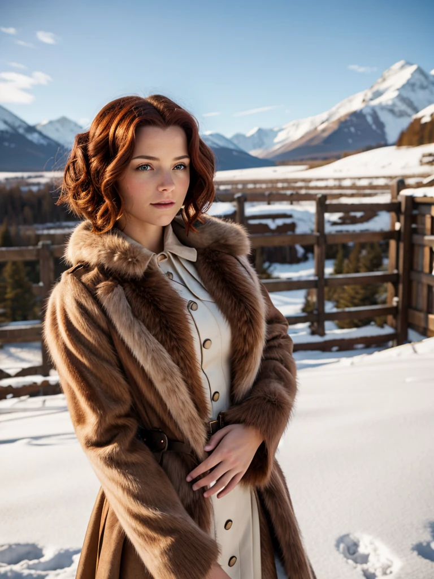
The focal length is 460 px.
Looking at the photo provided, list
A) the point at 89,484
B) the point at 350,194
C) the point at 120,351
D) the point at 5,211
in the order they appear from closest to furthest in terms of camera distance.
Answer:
1. the point at 120,351
2. the point at 89,484
3. the point at 5,211
4. the point at 350,194

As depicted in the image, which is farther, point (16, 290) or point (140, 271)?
point (16, 290)

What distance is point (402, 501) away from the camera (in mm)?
1800

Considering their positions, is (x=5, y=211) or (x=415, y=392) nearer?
(x=415, y=392)

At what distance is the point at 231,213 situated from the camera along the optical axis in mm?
5922

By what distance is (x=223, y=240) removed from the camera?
1.27 m

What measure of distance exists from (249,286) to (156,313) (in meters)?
0.29

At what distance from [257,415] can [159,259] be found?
1.47 feet

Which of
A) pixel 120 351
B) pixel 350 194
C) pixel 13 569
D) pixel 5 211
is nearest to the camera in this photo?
pixel 120 351

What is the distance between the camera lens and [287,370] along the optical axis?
4.13 ft

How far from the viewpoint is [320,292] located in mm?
5344

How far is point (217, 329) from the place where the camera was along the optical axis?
1117 mm

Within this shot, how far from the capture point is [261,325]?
117cm

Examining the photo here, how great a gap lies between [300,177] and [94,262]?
51.2 ft

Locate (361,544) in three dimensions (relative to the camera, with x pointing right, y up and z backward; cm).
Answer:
(51, -90, -163)

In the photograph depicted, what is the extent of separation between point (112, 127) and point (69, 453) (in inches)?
69.1

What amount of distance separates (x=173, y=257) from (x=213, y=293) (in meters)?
0.14

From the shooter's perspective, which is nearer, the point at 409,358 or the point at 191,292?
the point at 191,292

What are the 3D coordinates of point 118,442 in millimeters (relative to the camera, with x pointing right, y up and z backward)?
(-192, -298, -904)

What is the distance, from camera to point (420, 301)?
541 cm

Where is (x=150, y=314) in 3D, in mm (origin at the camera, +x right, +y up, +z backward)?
(-146, -54, -1017)

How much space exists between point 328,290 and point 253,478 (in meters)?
8.18

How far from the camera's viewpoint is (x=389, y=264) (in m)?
5.66
